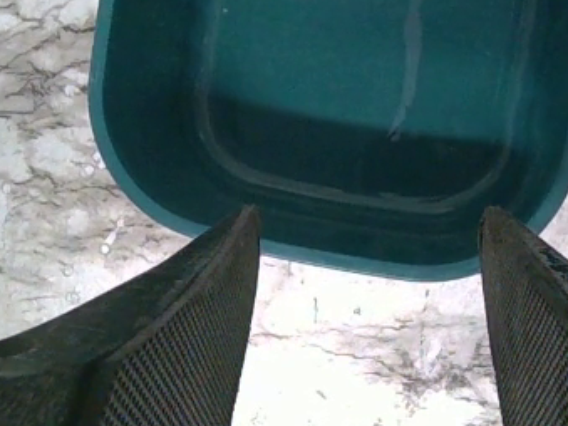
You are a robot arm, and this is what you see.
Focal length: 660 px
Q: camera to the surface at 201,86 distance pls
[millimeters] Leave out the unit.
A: 281
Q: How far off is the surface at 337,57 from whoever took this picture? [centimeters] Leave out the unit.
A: 27
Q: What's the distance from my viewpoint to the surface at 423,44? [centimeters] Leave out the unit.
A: 26
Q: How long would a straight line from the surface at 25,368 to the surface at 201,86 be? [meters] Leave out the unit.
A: 0.22
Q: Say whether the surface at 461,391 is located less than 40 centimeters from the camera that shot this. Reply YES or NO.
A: YES
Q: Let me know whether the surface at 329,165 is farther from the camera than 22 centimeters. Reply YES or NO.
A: YES
